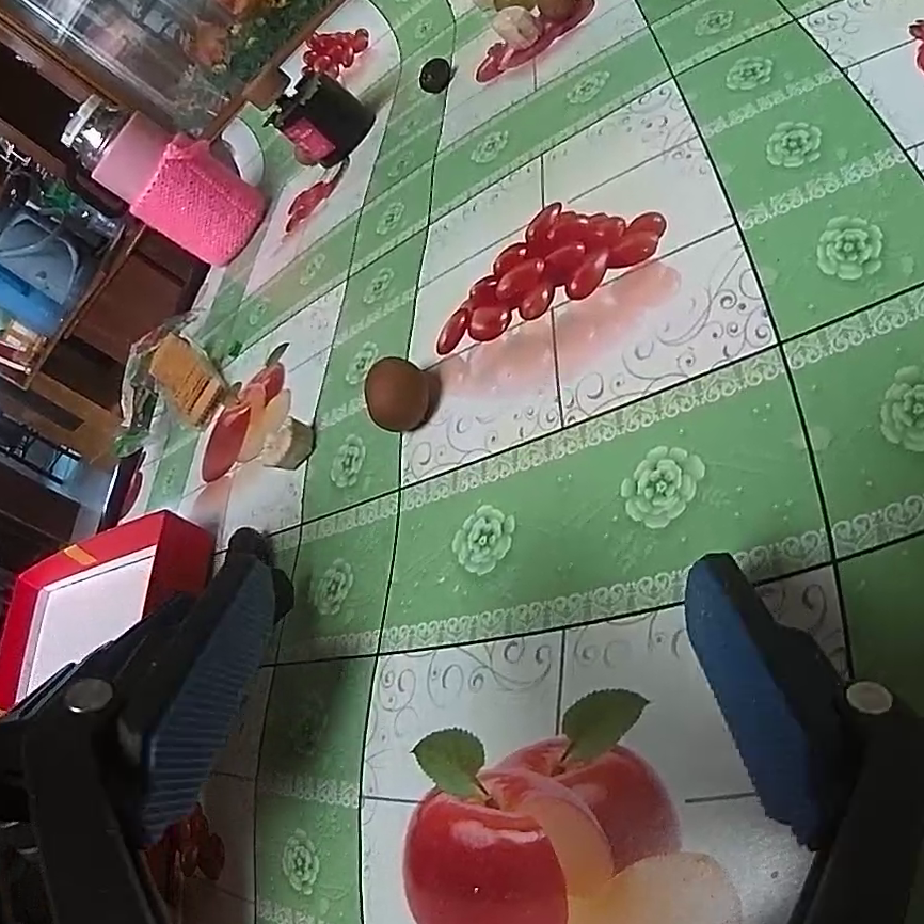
(1) check: width of the brown round fruit located at (397, 391) < 4 cm? Answer yes or no.
Solution: Yes
(2) Need depth of the brown round fruit located at (397, 391) from the camera. I need it in centimetres. Number only.
Solution: 22.3
